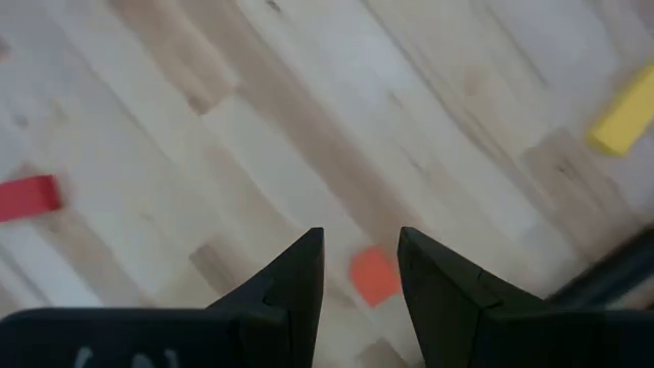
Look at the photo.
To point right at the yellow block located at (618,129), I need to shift 21.3cm right and 0.8cm up.
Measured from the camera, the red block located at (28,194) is 26.8cm away.
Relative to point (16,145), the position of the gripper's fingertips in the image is lower.
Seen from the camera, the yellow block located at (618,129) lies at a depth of 25.4cm.
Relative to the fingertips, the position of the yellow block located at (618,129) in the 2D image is higher.
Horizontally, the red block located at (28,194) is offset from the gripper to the left.
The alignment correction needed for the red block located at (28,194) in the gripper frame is 26.1cm left and 4.4cm down.
